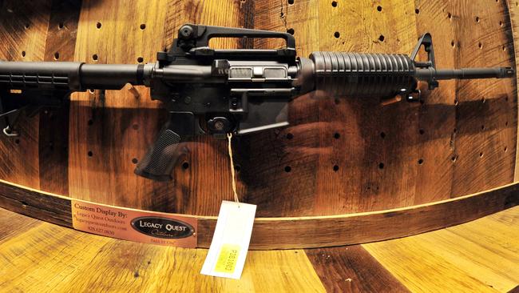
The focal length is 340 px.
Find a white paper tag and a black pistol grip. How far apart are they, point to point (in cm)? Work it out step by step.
White paper tag: at (230, 240), depth: about 52.7 cm
Black pistol grip: at (161, 156), depth: about 51.5 cm
Gap in the image plane: about 16.8 cm
Depth gap = 52.7 - 51.5 = 1.2 cm
Straight-line distance = sqrt(gap in the image plane^2 + depth gap^2) = sqrt(16.8^2 + 1.2^2) = 16.8 cm
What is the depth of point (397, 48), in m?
0.57
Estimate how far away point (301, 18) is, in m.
0.55
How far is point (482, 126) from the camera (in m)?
0.65
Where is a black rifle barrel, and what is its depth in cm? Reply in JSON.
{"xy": [382, 74], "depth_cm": 50.9}
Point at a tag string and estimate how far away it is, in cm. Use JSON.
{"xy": [232, 168], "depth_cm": 53.4}
